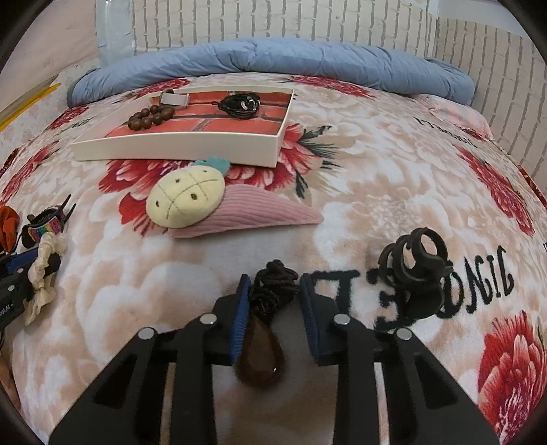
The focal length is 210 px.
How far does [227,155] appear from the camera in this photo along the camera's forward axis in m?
0.197

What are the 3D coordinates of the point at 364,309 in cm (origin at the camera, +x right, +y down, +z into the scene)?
(5.6, 5.2, 11.4)

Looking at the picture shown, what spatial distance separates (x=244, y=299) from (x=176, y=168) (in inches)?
6.75

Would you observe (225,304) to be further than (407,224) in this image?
No

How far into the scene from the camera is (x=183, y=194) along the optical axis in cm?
12.0

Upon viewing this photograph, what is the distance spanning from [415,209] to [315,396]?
18.1 cm

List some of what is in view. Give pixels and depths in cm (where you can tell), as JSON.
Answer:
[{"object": "dark knotted cord", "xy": [274, 277]}, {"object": "pineapple clip", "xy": [186, 200], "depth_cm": 11.9}, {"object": "brown teardrop pendant", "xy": [262, 359], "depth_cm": 8.9}, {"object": "tray", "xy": [178, 149], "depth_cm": 19.5}]

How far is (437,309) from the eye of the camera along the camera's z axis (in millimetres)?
88

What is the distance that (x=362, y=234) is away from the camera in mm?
156

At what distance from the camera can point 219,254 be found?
138 mm

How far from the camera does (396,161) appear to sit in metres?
0.230

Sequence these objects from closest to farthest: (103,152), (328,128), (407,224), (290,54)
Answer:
1. (407,224)
2. (103,152)
3. (328,128)
4. (290,54)

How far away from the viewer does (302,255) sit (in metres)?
0.141

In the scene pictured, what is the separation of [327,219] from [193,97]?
38.7 centimetres

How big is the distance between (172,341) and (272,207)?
108mm

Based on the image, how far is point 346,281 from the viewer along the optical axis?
0.128m

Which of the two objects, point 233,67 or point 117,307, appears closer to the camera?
point 117,307

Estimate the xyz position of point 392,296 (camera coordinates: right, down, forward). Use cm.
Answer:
(8.0, 4.8, 12.0)
